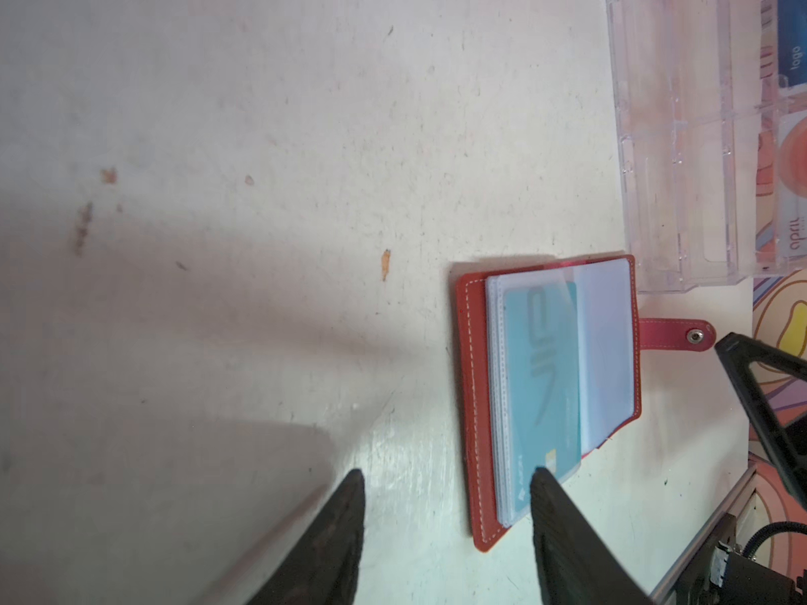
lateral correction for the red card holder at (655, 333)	right
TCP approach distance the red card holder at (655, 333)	133 mm
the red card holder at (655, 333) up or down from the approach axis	down
